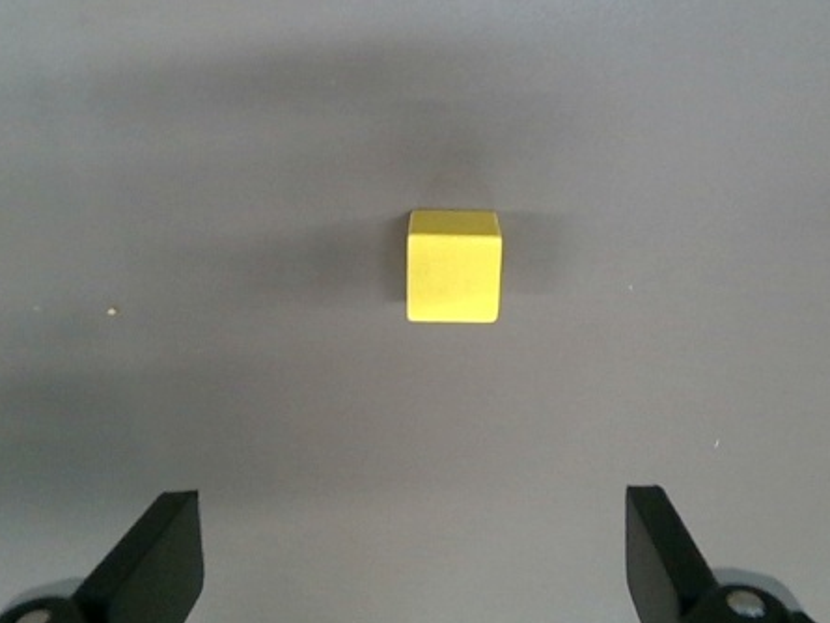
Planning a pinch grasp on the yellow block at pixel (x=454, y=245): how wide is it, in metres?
It measures about 0.049 m.

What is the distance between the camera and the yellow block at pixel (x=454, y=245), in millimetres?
The camera is 380 mm from the yellow block at pixel (x=454, y=245).

